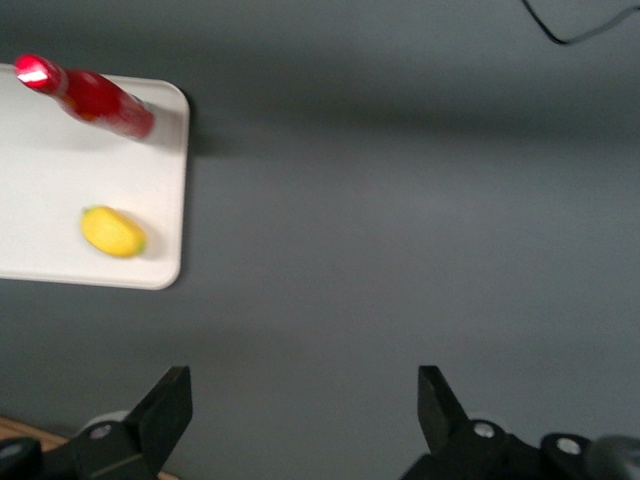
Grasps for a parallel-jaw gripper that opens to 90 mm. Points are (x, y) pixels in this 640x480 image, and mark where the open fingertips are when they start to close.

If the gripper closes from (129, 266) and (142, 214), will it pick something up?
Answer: Yes

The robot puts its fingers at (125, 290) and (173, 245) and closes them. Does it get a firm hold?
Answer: No

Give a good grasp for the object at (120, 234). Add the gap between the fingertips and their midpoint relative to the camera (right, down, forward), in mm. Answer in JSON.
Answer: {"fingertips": [[110, 257], [123, 201]], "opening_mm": 75, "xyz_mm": [-268, -13, 494]}

